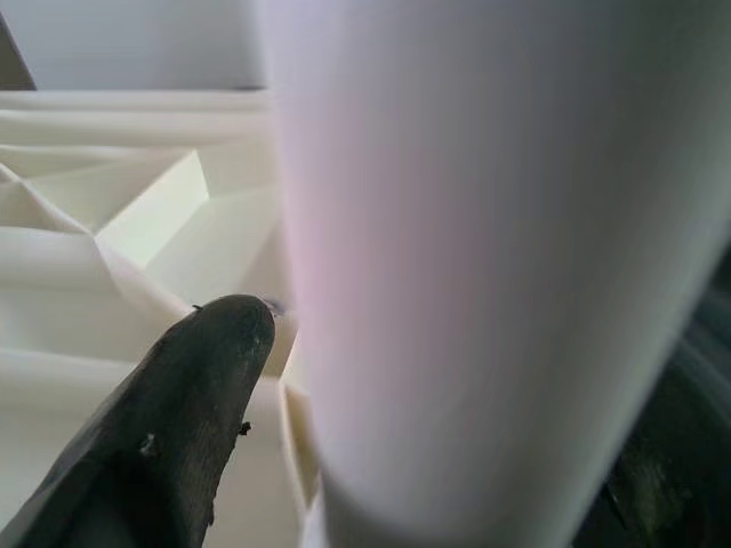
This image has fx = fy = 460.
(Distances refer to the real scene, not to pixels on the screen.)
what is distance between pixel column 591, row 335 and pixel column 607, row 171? 0.016 meters
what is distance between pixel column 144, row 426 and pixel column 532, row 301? 0.049 meters
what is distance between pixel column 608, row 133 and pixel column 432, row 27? 0.016 meters
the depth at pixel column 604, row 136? 0.036 meters
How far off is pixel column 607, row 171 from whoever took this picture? 0.038 meters
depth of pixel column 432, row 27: 0.035 meters
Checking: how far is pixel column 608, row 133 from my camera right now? 0.036 meters
